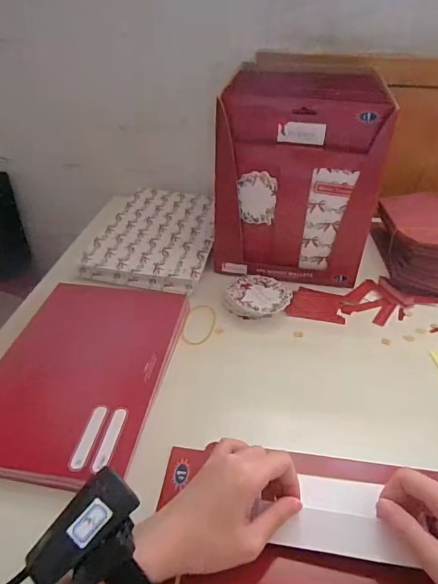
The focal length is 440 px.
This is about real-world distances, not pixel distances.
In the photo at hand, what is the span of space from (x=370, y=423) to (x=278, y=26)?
61.0 cm

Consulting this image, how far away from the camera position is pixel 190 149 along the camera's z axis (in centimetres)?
78.9

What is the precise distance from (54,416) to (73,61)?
29.84 inches

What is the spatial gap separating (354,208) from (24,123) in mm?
687

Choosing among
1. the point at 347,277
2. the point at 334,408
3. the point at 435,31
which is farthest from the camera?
the point at 435,31

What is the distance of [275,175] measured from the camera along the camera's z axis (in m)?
0.539

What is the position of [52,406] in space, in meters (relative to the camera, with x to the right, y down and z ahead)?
(-0.174, 0.119, 0.454)

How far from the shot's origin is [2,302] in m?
0.804

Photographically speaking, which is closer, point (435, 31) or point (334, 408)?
point (334, 408)

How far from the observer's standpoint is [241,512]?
11.87 inches

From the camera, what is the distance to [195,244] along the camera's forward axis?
2.132ft

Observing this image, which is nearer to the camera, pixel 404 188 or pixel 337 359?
pixel 337 359

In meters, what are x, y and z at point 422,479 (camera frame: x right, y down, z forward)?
(0.148, 0.137, 0.318)

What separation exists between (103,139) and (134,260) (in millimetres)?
463

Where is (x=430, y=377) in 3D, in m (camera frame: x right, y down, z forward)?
(0.232, 0.094, 0.479)

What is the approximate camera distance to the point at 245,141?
522 mm

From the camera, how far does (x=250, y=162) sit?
0.533 m

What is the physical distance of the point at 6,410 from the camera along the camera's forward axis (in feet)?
1.406

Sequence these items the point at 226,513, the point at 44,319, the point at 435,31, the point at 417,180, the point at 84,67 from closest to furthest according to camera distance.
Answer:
the point at 226,513
the point at 44,319
the point at 435,31
the point at 417,180
the point at 84,67

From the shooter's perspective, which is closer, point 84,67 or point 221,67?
point 221,67

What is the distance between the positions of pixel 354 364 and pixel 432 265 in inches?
7.62

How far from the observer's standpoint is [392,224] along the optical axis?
2.202 ft

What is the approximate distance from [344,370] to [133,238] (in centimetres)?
36.5
